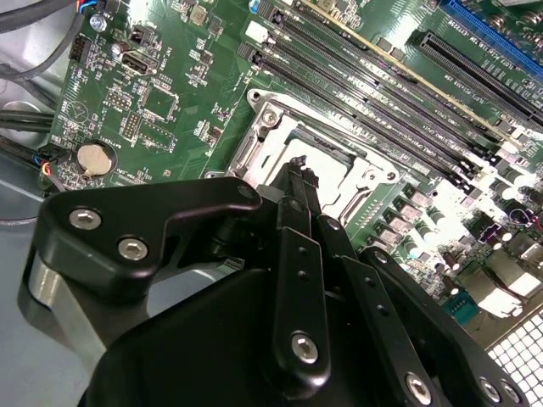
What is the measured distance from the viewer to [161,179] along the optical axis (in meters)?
0.209

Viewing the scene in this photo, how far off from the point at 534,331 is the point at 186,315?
0.749ft

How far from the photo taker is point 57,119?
0.193 m

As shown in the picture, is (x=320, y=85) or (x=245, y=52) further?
(x=320, y=85)

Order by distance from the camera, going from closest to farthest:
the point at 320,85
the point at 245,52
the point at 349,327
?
the point at 349,327, the point at 245,52, the point at 320,85

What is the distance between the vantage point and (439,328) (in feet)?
0.306

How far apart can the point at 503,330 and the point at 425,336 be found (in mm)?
169

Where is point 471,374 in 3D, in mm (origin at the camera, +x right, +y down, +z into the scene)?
(48, 42, 79)

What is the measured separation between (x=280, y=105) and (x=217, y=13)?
55 mm

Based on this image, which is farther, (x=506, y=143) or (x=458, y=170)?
(x=458, y=170)

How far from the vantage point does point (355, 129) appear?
0.192 m

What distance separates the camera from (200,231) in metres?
0.103

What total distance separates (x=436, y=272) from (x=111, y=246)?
23.0cm

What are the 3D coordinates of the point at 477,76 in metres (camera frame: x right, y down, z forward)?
(0.108, -0.065, 0.173)

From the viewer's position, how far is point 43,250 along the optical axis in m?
0.069

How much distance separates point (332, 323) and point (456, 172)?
0.156 metres

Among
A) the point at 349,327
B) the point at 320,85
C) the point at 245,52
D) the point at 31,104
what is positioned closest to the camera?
the point at 349,327

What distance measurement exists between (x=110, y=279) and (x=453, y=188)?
0.671 feet

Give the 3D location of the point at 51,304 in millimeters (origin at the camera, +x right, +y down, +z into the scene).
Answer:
(-49, 23, 74)

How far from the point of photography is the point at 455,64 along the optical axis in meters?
0.166

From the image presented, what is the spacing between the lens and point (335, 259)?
0.346ft

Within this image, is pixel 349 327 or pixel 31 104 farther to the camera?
pixel 31 104

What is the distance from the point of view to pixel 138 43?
170mm
